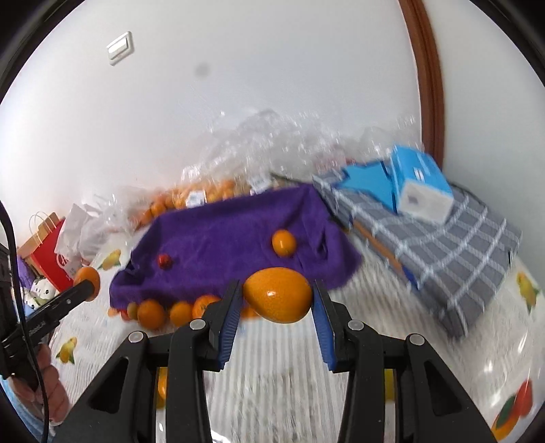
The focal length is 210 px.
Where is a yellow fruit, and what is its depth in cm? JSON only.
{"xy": [279, 294], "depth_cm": 10.1}
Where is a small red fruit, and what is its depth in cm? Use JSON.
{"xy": [163, 259], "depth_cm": 30.2}
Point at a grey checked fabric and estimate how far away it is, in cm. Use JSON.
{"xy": [438, 251], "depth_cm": 20.4}
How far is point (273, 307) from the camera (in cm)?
10.0
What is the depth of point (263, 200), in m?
0.38
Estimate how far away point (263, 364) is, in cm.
17.4
